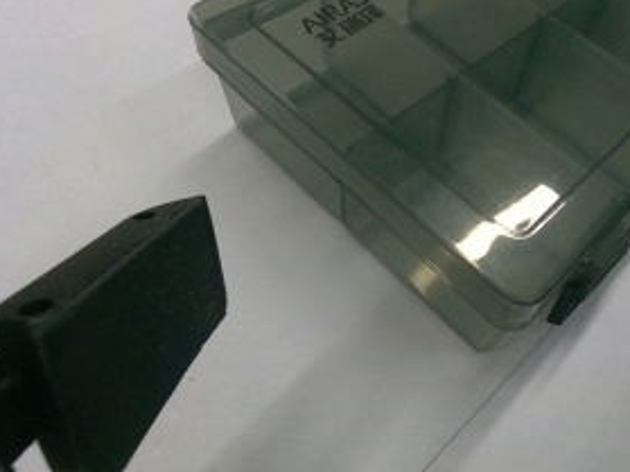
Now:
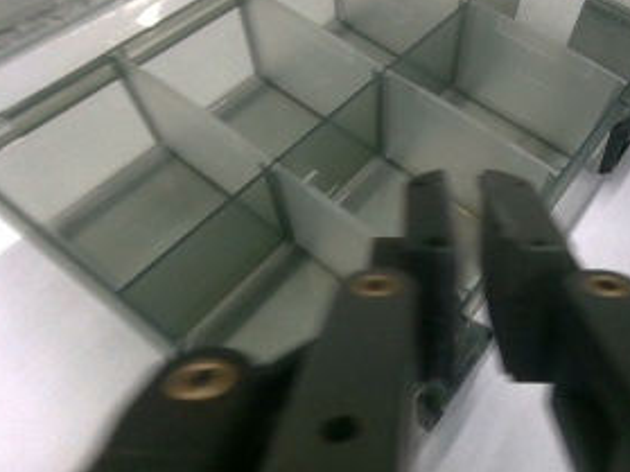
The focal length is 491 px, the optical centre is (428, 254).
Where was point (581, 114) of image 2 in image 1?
out of view
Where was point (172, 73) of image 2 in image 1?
hidden
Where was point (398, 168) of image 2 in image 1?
[532, 113]
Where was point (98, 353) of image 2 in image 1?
[275, 225]
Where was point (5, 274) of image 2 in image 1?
[198, 152]
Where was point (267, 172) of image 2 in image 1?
[452, 83]
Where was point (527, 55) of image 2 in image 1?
out of view
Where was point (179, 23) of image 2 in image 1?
out of view
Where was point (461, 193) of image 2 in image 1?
[588, 138]
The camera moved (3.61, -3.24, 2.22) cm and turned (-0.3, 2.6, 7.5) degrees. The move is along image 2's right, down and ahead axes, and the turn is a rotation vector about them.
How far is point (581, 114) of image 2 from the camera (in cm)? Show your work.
Same point in image 1: out of view, so can't triangulate
Estimated depth ≈ 17.5 cm
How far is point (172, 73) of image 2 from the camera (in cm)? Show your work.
Same point in image 1: hidden, so can't triangulate
Estimated depth ≈ 19.2 cm
